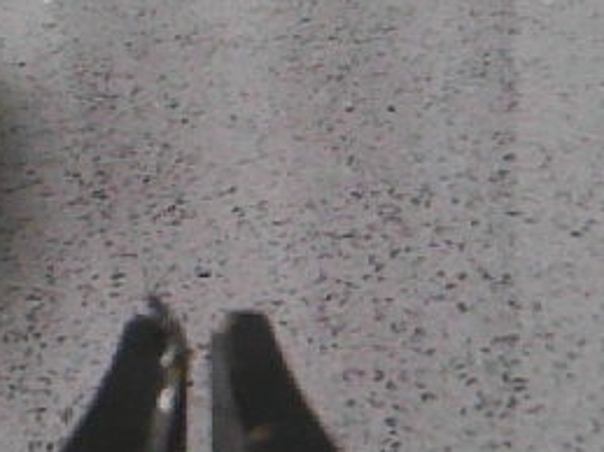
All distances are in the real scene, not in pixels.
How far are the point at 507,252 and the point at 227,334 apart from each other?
16.4 centimetres

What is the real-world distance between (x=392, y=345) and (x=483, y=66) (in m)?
0.12

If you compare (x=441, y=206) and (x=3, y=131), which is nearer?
(x=441, y=206)

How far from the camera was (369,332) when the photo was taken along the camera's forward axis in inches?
9.66

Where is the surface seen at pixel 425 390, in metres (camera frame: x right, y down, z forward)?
(0.023, 0.031, 0.231)

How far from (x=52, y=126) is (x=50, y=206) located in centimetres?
4.3

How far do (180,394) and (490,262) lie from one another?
170 millimetres

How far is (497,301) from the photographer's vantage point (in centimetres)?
25.1

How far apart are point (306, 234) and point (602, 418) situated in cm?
8.2

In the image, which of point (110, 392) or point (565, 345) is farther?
point (565, 345)

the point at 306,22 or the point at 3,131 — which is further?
the point at 306,22

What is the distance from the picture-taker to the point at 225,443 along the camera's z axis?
9.0 centimetres

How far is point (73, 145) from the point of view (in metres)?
0.32

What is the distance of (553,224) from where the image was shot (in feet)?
0.89

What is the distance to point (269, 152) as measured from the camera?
1.008 feet

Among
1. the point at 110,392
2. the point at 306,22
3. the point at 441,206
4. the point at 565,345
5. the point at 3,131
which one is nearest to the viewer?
the point at 110,392

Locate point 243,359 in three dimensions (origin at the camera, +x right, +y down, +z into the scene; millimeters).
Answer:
(-5, 12, 102)

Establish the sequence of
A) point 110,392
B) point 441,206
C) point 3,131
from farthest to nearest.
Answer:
point 3,131 > point 441,206 > point 110,392

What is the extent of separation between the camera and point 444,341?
0.793 feet

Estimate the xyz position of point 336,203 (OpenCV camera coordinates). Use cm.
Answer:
(0.9, -0.6, 28.5)

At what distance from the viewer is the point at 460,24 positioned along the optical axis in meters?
0.36

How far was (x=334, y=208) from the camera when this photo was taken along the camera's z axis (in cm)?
28.3
